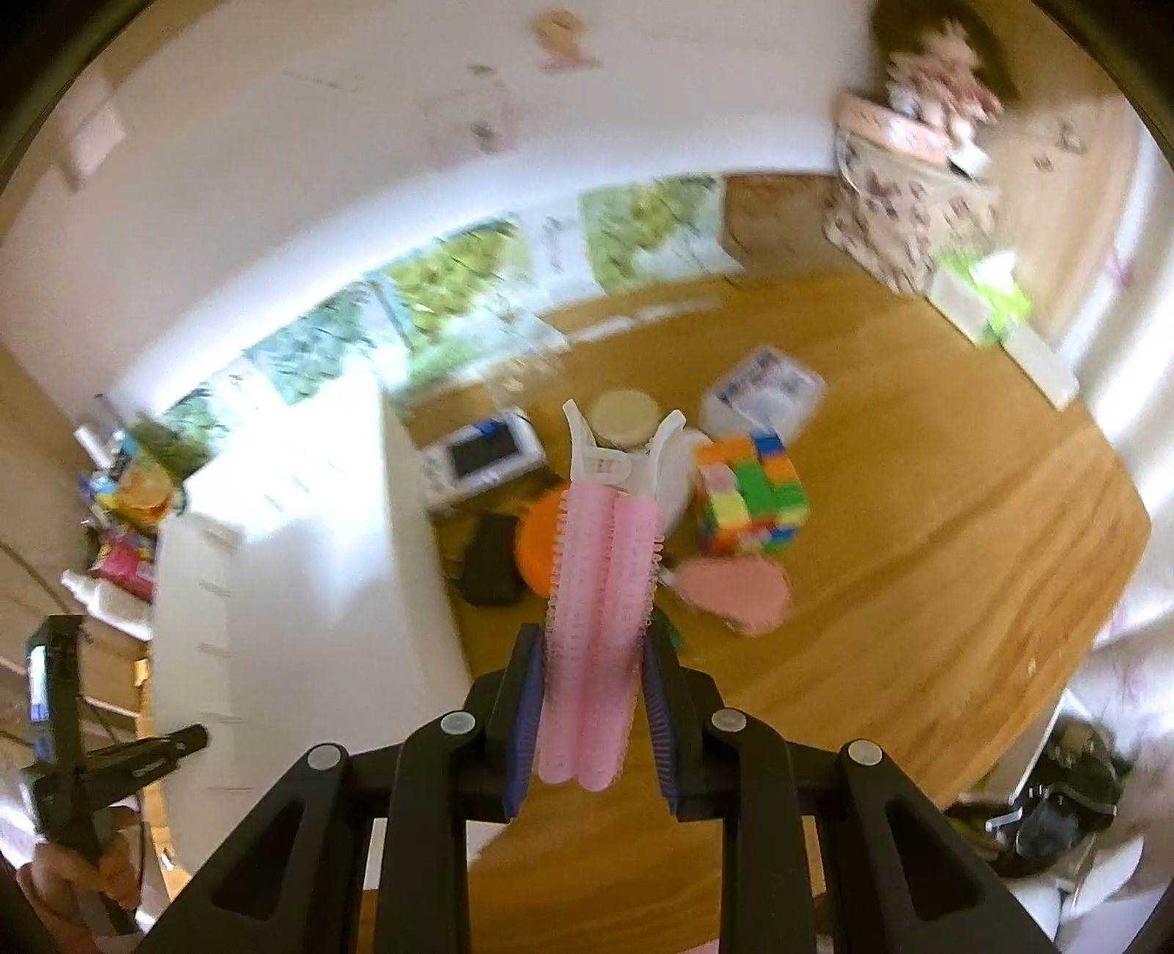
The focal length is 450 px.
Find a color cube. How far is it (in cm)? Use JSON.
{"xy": [752, 498], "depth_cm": 23.3}
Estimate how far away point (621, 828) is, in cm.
20.8
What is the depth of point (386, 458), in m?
0.24
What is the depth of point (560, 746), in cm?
11.0
